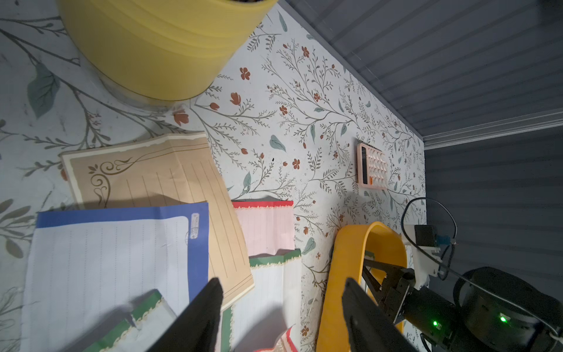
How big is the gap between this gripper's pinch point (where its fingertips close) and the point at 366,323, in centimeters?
3.9

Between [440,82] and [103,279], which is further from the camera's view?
[440,82]

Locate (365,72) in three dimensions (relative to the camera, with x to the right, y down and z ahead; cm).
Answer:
(21.5, -24.6, 50.1)

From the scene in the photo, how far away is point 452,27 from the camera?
14.58 inches

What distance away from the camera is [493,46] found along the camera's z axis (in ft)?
1.294

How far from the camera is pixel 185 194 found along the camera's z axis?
19.4 cm

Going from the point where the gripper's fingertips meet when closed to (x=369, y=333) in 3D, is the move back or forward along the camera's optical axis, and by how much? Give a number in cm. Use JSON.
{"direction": "back", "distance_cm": 2.7}

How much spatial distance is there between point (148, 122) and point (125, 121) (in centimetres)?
1.7

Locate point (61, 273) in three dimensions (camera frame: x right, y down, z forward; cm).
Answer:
(-16.6, 6.9, 14.9)

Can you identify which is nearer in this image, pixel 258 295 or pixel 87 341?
pixel 87 341

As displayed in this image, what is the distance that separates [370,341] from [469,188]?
842mm

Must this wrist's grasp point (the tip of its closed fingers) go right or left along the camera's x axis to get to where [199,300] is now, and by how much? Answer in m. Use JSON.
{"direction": "left", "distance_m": 0.032}

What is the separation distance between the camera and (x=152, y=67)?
12.1 cm

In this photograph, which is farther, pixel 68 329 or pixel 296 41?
pixel 296 41

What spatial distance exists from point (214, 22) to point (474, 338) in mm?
392

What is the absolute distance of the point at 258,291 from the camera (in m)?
0.247

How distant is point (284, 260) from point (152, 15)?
261 mm

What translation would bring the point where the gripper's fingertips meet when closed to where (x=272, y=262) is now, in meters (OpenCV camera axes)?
(-0.011, 0.057, 0.165)

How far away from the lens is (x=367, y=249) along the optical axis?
0.410 meters

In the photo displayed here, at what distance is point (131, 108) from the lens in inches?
7.36

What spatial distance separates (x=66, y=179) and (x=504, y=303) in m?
0.437

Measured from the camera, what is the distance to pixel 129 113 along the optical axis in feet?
0.609

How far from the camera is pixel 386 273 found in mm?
359

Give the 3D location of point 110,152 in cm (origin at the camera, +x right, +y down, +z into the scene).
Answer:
(-15.0, -1.9, 17.3)

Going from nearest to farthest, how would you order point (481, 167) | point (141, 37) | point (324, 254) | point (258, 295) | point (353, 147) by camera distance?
point (141, 37), point (258, 295), point (324, 254), point (353, 147), point (481, 167)

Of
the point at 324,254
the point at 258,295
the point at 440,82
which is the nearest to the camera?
the point at 258,295

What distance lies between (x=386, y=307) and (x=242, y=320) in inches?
8.72
